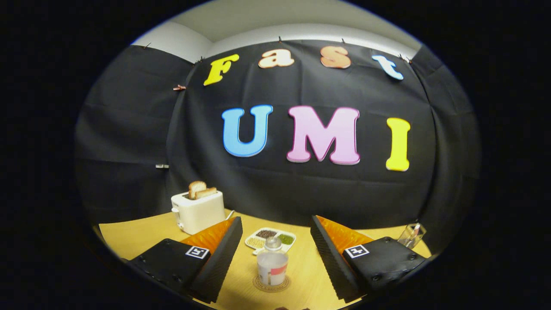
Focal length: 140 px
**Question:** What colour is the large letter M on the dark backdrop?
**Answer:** The letter M is pinkish purple.

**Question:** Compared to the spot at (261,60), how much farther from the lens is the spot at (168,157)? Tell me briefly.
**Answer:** 0.156 meters farther.

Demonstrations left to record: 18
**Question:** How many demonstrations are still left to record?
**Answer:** There are 18 demonstrations left to record.

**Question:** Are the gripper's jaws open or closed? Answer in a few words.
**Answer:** They are open.

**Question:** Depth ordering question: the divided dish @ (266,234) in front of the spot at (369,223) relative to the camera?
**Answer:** yes

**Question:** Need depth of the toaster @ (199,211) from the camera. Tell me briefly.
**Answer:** The camera is 0.403 meters from the toaster @ (199,211).

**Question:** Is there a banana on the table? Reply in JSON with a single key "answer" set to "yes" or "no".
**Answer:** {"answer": "no"}

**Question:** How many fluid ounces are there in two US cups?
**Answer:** Two US cups hold 16 US fluid ounces.

